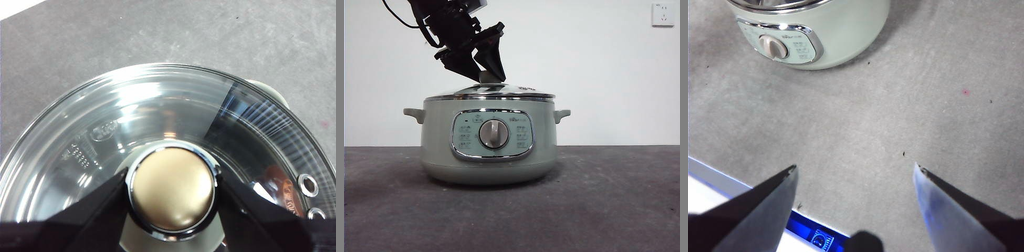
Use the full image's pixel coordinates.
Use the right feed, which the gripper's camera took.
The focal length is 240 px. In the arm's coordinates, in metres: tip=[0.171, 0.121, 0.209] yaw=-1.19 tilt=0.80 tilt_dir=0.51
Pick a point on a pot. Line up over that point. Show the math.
Pot: pixel (846, 31)
Where the gripper would land: (877, 205)
Error right in the image ≈ -0.034 m
Error up in the image ≈ 0.218 m
Image right, in the arm's axes = (cos(yaw), sin(yaw)) = (cos(-1.19), sin(-1.19)) = (0.372, -0.928)
Image up, in the arm's axes = (-sin(yaw), cos(yaw)) = (0.928, 0.372)
Move = error right * image right + error up * image up = -0.034 * (0.372, -0.928) + 0.218 * (0.928, 0.372) = (0.190, 0.113) m
New position = tip + move = (0.171, 0.121) + (0.190, 0.113) = (0.361, 0.234) m
Distance to move = sqrt(0.190^2 + 0.113^2) = 0.221 m
Lined up already (within 0.02 m)? 0.221 >= 0.02, so no
